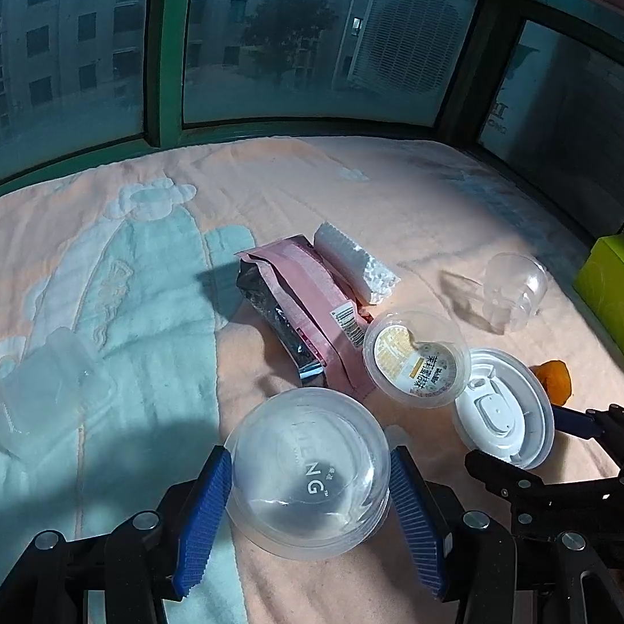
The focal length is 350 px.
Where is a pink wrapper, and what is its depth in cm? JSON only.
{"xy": [309, 305], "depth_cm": 22.0}
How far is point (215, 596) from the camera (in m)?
0.142
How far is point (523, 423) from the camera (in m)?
0.211
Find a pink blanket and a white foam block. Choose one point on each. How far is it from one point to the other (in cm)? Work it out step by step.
Pink blanket: at (366, 205), depth ≈ 36.2 cm
White foam block: at (354, 262), depth ≈ 22.4 cm
Offset in the image plane ≈ 11.6 cm
Depth offset = 36.2 − 22.4 = 13.8 cm
Total distance = √(offset in the image plane² + depth offset²) = √(11.6² + 13.8²) = 18.0 cm
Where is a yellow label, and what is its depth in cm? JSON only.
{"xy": [417, 360], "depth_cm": 21.1}
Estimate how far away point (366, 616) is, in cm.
14.5
